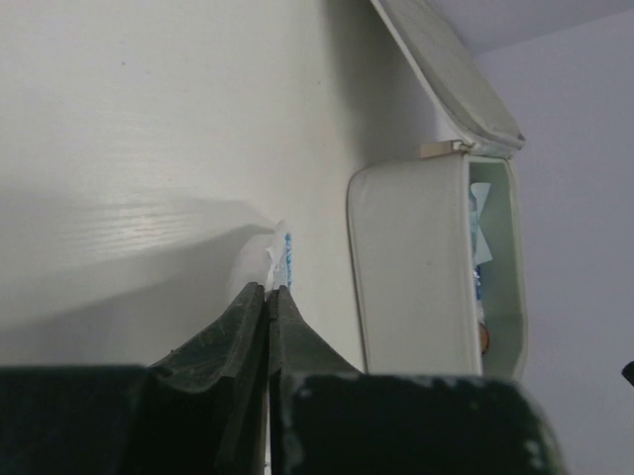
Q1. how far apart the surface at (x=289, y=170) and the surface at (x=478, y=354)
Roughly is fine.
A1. It comes to 17 centimetres.

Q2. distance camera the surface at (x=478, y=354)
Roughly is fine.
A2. That's 29 centimetres.

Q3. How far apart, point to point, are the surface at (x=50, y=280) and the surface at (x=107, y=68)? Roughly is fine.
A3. Close to 9 centimetres.

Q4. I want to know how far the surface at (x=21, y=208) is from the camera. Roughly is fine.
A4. Looks like 14 centimetres.

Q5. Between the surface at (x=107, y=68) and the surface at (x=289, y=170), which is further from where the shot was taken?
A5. The surface at (x=289, y=170) is deeper.

